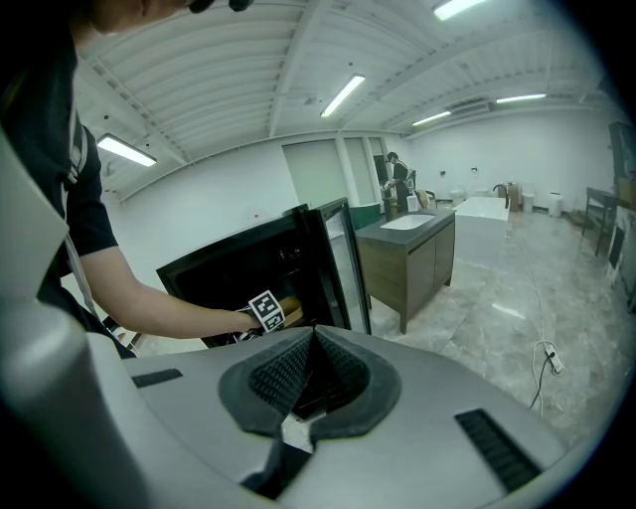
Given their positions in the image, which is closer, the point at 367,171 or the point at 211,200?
the point at 211,200

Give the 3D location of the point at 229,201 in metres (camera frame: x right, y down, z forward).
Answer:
(-1.927, -1.110, 2.916)

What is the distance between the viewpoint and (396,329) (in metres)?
1.054

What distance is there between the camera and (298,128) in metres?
3.066

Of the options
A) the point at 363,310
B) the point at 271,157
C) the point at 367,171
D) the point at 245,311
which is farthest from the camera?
the point at 367,171

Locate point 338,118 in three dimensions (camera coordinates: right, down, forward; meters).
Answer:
(0.544, -3.480, 3.144)

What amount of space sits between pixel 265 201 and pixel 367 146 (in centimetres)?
359.6

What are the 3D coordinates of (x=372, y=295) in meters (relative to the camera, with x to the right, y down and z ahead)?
(0.472, 0.377, 1.229)

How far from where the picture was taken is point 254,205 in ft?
10.411

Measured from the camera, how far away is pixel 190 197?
253.6 cm

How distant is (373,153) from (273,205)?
3640 millimetres

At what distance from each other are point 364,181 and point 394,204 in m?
3.735

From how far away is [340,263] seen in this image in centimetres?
66.2

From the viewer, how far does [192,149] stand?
2.202 m

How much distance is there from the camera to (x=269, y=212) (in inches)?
131.63

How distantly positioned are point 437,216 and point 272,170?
3408 mm

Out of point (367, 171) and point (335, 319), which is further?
point (367, 171)

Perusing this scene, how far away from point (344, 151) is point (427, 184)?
326.7 centimetres

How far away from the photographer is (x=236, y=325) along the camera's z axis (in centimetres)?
31.5

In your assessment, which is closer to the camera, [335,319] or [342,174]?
[335,319]

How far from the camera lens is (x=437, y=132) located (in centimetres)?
322.8

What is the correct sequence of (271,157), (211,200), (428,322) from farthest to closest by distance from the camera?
1. (271,157)
2. (211,200)
3. (428,322)

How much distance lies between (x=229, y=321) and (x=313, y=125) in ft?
14.624
